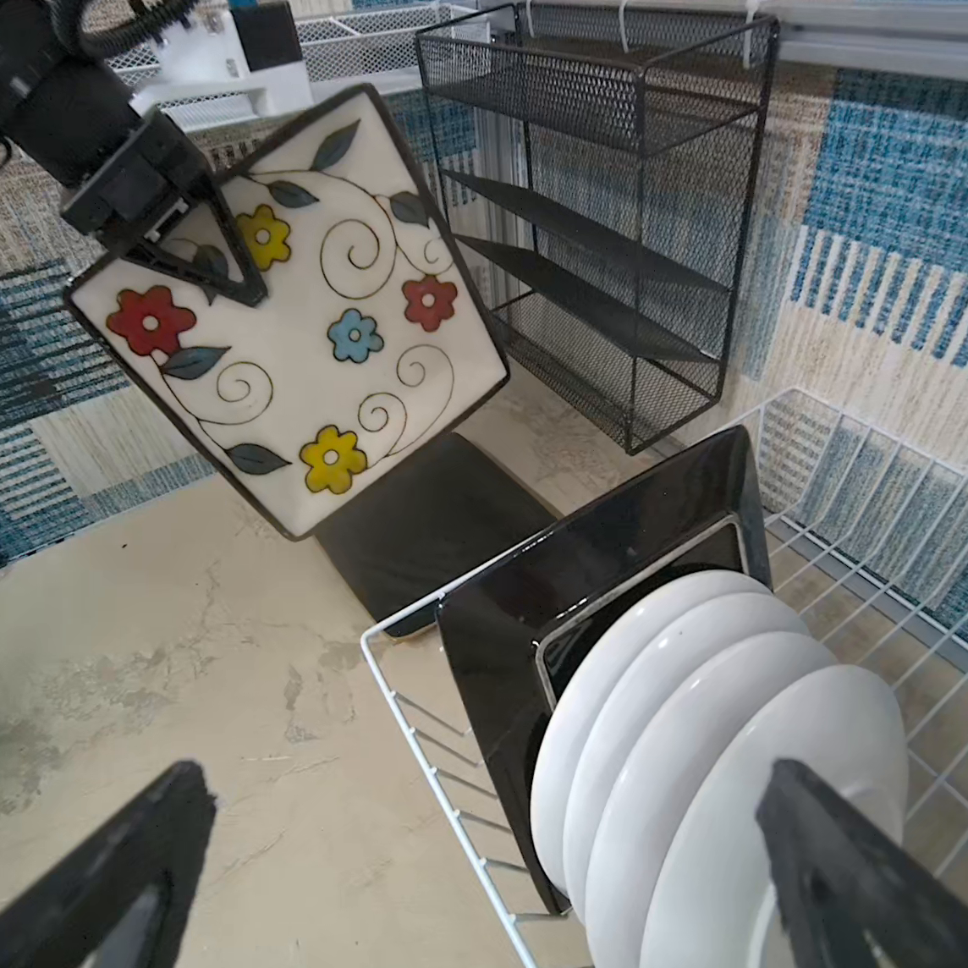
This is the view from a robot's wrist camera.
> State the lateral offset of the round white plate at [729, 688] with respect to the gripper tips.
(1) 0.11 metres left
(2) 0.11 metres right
2
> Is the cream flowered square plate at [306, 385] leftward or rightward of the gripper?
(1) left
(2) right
1
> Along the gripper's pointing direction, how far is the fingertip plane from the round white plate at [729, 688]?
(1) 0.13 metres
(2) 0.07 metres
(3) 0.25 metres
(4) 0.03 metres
1
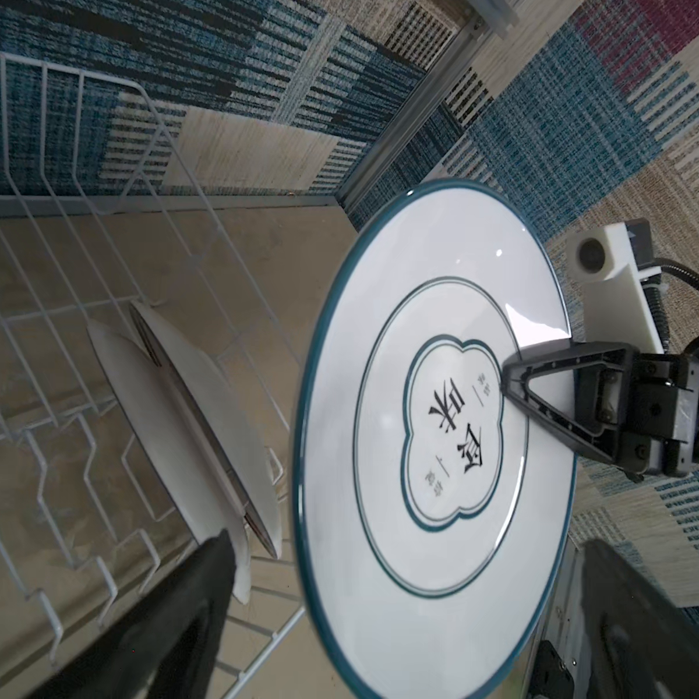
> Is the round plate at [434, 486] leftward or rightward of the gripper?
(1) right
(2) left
1
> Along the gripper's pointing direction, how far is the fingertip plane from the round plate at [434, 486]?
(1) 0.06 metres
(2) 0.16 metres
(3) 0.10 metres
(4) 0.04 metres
1
